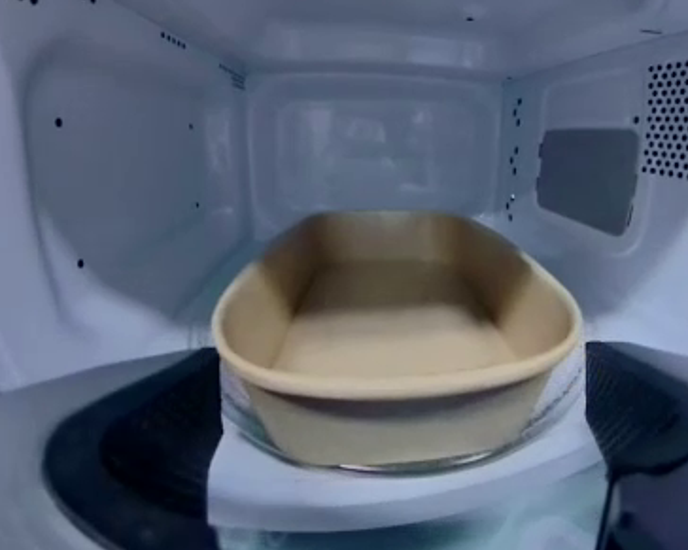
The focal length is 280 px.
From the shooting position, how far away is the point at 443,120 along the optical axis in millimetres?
486

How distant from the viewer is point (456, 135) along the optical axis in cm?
49.9

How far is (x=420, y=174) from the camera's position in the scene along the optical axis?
54.4cm

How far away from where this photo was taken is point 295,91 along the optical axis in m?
0.47

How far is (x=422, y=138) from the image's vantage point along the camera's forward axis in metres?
0.51

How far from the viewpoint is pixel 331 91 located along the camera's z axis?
472 mm

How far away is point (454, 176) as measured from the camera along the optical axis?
1.775 ft

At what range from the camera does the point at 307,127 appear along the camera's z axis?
1.674ft

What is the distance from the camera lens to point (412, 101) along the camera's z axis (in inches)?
18.56
